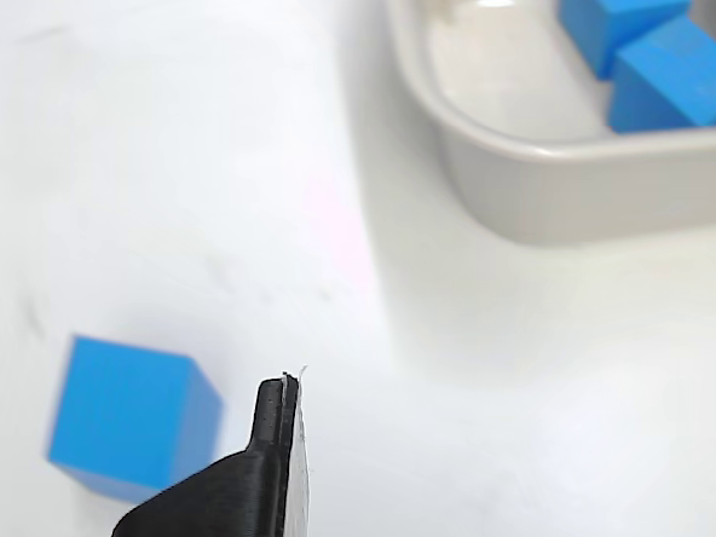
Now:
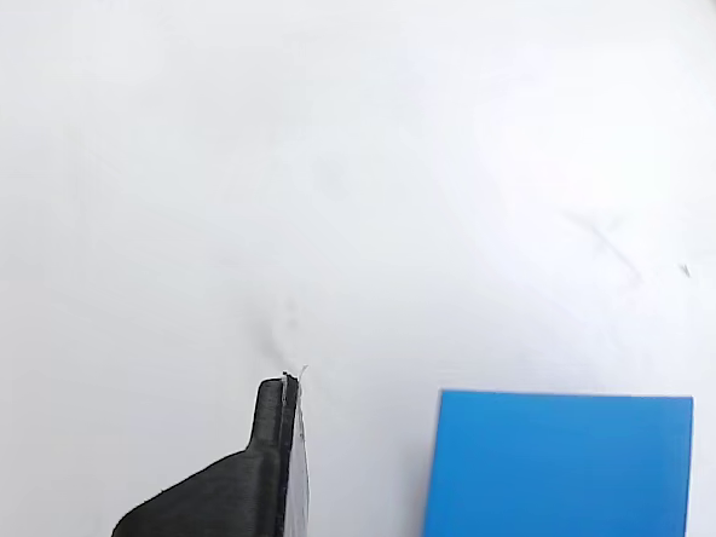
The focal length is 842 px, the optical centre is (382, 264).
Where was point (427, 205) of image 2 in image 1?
[139, 236]
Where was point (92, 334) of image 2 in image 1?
out of view
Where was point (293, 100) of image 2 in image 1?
[83, 164]
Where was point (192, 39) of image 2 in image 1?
[38, 117]
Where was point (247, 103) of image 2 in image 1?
[58, 163]
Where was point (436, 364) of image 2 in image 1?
[121, 329]
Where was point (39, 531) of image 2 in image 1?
out of view
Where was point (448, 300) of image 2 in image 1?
[136, 294]
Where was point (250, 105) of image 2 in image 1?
[60, 165]
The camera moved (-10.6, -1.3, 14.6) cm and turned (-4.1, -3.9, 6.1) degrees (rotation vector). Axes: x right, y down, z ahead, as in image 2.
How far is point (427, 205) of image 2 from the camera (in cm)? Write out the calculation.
Match in image 1: (139, 236)
Lens distortion: too large to triangulate
Depth by eye ≈ 24.7 cm
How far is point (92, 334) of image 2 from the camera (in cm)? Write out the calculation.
Match in image 1: out of view, so can't triangulate
Depth by eye ≈ 24.8 cm
